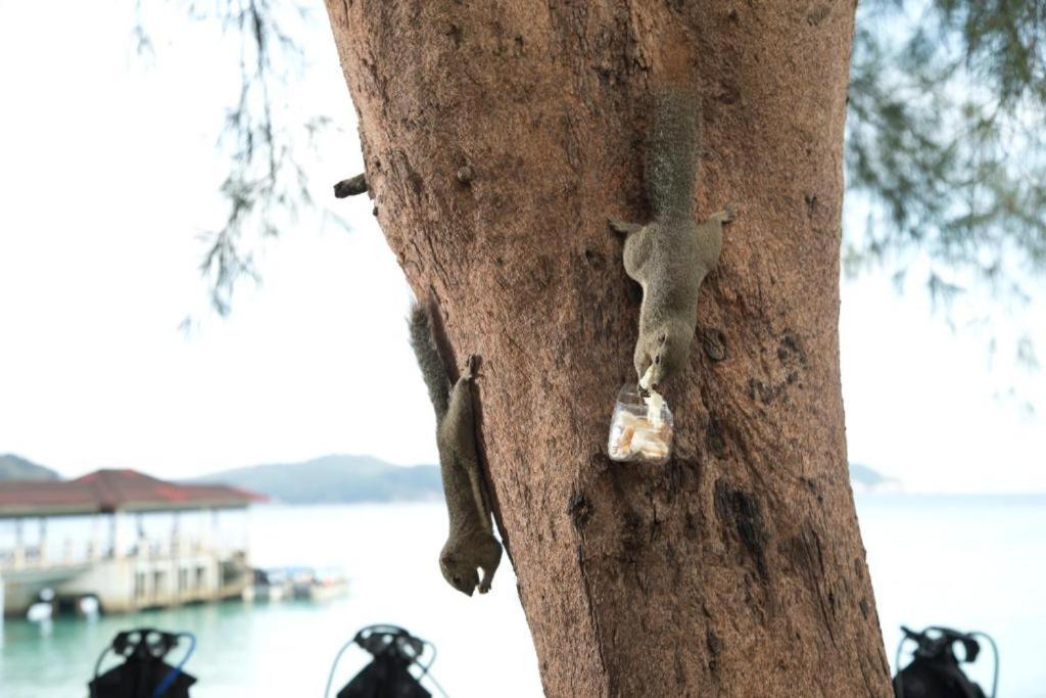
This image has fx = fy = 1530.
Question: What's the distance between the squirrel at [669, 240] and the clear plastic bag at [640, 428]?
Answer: 0.7 feet.

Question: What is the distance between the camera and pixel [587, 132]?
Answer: 5.6 feet.

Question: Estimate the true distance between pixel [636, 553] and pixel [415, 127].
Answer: 1.8 feet.

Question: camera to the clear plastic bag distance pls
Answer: 5.3 feet.

